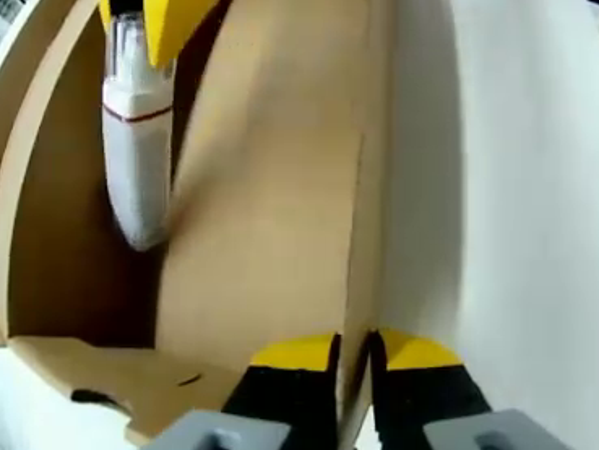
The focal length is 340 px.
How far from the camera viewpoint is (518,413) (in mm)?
54

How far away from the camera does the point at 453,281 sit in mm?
145

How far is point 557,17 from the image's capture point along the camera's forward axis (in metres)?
0.144

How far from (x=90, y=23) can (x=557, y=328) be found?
0.938ft

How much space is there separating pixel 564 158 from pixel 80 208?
0.255m

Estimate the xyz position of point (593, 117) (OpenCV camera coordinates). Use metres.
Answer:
(0.160, -0.055, 0.130)

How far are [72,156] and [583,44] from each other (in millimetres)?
306

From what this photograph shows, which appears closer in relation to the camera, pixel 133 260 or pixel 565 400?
pixel 565 400

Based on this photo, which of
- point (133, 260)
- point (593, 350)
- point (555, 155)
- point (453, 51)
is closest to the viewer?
point (593, 350)

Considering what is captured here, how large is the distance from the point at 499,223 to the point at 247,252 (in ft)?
0.413

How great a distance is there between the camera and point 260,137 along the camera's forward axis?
0.615ft

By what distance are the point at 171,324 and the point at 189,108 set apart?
0.446 feet

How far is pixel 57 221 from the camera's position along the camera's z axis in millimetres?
144

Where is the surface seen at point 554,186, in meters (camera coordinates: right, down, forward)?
(0.125, -0.016, 0.135)

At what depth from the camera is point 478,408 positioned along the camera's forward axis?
6.1 cm

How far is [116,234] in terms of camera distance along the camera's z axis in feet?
0.593

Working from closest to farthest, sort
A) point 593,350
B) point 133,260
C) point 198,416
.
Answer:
point 198,416 → point 593,350 → point 133,260

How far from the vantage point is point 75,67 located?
139 millimetres

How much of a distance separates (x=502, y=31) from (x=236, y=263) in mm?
207

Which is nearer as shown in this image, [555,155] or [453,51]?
[555,155]

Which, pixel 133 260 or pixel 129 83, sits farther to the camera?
pixel 133 260

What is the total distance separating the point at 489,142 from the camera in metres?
0.150

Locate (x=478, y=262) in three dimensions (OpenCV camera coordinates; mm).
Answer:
(81, 19, 143)
